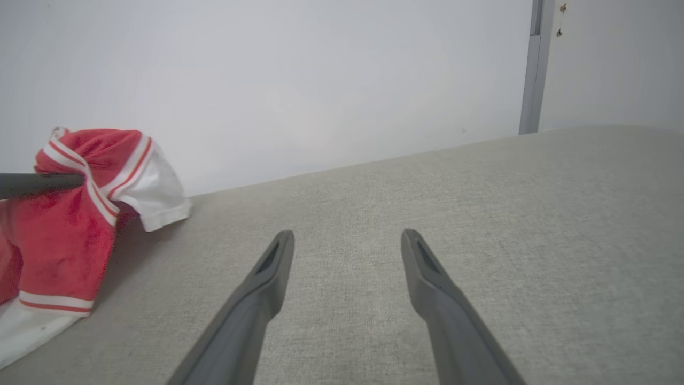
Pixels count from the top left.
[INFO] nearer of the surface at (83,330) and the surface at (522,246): The surface at (522,246).
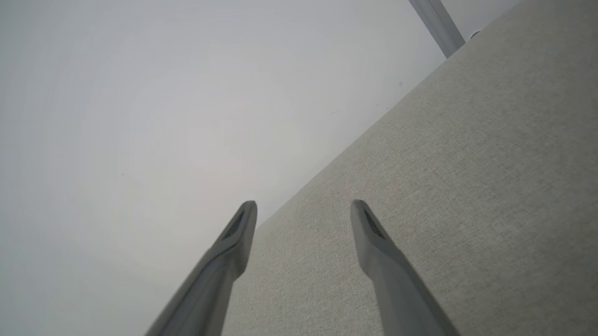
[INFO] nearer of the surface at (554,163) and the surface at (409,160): The surface at (554,163).
